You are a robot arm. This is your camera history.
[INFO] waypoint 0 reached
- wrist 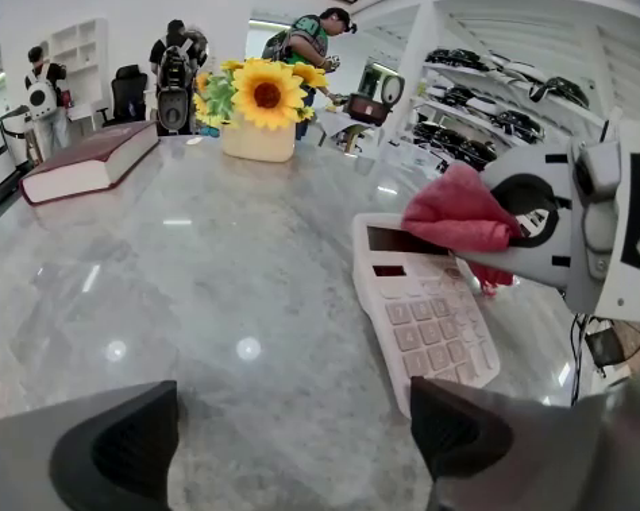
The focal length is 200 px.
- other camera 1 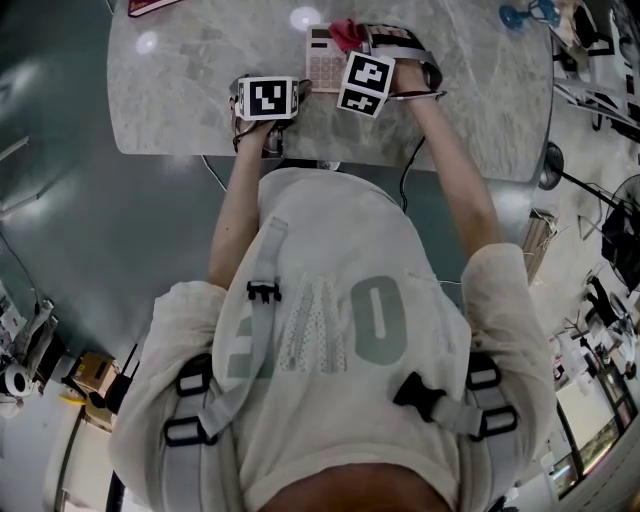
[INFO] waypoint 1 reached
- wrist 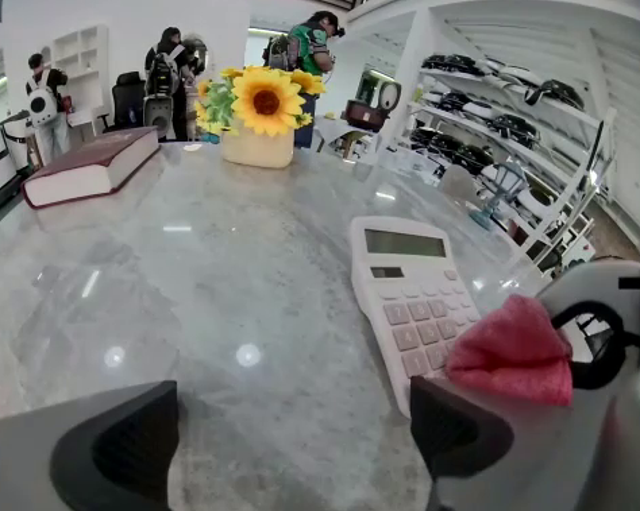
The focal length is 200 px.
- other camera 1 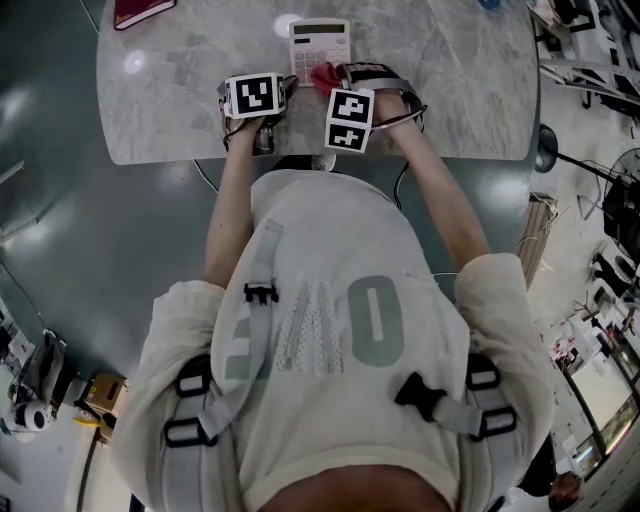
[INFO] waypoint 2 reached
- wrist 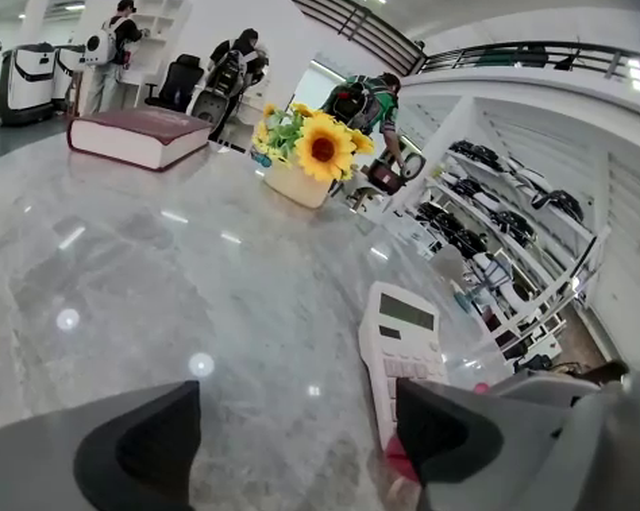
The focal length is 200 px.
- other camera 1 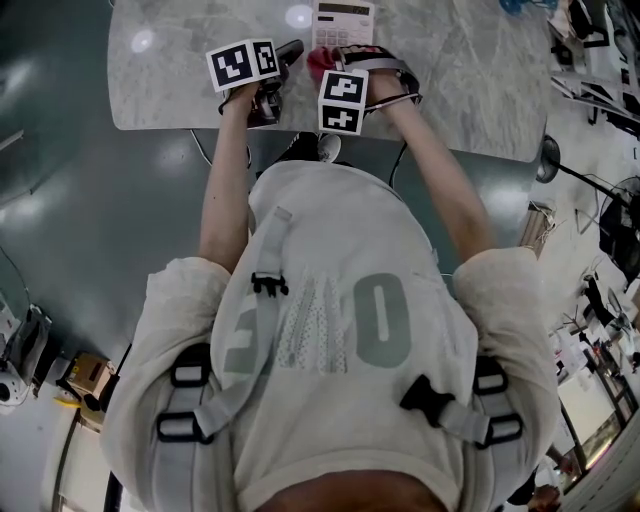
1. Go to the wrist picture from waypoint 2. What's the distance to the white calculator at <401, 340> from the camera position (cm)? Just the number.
17.6
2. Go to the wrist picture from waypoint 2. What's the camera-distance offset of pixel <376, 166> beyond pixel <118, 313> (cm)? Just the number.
165.5
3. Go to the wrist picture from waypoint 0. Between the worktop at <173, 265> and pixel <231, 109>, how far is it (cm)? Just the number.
21.5
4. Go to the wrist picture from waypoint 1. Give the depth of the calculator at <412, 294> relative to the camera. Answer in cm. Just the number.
14.5
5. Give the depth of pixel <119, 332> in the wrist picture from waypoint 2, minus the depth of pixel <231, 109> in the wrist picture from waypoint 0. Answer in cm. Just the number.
-14.6
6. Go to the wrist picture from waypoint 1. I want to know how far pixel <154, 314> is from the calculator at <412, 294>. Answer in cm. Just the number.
17.9
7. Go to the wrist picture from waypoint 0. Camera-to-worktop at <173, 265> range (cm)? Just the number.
13.0
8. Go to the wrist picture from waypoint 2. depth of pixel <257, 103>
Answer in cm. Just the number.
250.6
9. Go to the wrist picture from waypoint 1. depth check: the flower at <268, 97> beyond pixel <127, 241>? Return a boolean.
True
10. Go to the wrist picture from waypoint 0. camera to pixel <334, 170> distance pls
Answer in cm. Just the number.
36.6
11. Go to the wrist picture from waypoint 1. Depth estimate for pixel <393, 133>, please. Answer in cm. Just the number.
226.7
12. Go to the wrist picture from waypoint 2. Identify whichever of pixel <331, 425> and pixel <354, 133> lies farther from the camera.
pixel <354, 133>
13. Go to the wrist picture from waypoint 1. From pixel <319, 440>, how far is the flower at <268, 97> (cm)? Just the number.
36.3
